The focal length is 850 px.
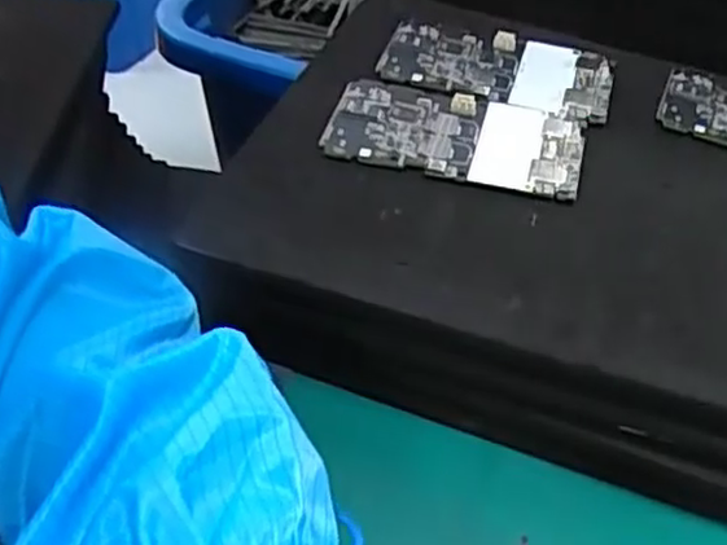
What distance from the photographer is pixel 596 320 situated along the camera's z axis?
360 mm

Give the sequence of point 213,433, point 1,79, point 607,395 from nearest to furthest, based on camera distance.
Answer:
1. point 213,433
2. point 607,395
3. point 1,79

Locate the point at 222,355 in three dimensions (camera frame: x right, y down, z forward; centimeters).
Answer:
(-5.0, 3.0, 32.0)

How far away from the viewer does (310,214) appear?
0.40 meters

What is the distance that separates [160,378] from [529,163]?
0.21m

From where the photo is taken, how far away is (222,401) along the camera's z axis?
11.26 inches

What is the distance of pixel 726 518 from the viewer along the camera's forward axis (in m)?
0.37

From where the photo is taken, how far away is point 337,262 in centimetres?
38.0

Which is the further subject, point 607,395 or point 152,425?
point 607,395

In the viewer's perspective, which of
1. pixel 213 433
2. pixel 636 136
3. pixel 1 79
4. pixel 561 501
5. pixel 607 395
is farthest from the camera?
pixel 1 79

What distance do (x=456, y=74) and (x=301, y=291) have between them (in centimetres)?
17.0

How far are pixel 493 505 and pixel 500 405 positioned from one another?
0.223 ft

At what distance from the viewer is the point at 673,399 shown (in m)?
0.34

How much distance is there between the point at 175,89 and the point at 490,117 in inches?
54.34

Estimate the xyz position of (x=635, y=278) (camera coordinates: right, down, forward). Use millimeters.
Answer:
(125, 3, 376)

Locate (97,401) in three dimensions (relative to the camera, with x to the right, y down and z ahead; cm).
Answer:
(-8.3, 4.1, 28.6)

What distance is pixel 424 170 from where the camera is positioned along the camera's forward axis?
1.374 ft

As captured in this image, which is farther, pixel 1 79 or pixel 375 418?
pixel 1 79

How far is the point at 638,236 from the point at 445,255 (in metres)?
0.10

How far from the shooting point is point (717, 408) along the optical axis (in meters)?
0.33

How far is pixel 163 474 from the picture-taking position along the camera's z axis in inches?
10.49

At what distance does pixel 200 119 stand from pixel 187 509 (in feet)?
5.18

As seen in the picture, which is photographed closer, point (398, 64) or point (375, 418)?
point (375, 418)
